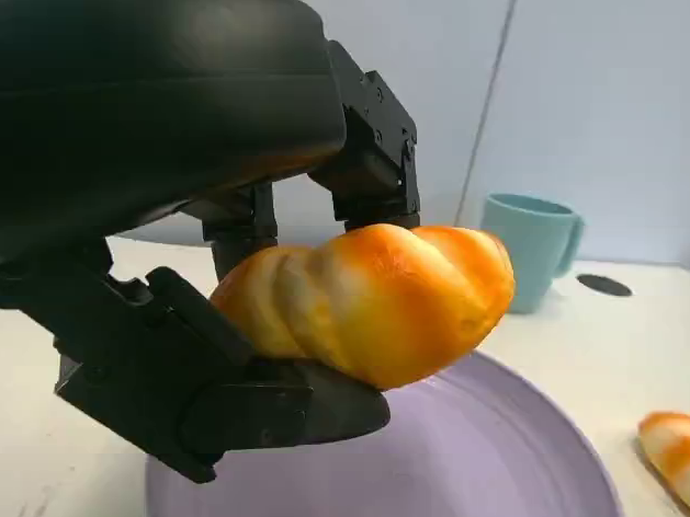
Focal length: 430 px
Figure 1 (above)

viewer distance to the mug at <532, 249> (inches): 14.3
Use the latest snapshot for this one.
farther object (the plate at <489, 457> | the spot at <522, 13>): spot at <522, 13>
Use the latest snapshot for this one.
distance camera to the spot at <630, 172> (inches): 20.0
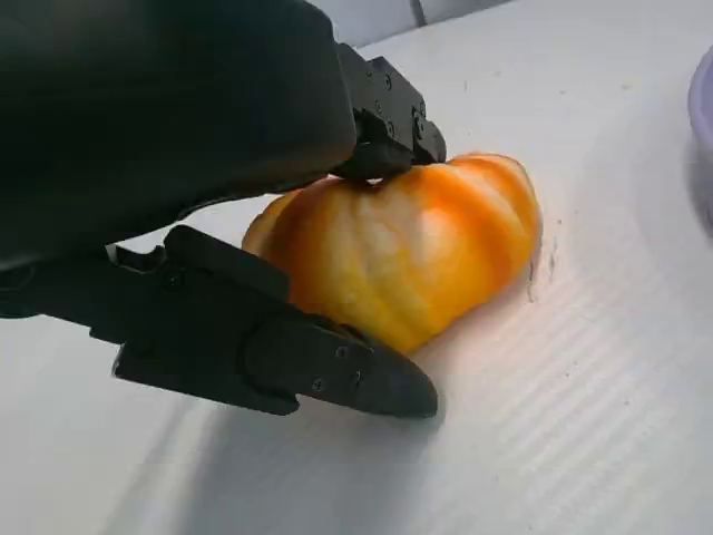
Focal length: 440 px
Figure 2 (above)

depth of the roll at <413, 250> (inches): 5.2
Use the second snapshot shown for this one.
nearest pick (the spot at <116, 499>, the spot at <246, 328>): spot at <246, 328>
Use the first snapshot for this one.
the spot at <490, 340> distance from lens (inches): 13.3
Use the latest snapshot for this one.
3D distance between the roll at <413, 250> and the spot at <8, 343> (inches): 12.3
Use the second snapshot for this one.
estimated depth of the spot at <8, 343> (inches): 11.8
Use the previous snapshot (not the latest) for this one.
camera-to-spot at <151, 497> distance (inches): 6.3
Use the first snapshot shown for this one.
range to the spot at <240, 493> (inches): 7.1
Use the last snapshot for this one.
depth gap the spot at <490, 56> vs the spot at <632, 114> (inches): 3.7
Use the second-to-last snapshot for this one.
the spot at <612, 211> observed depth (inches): 20.9
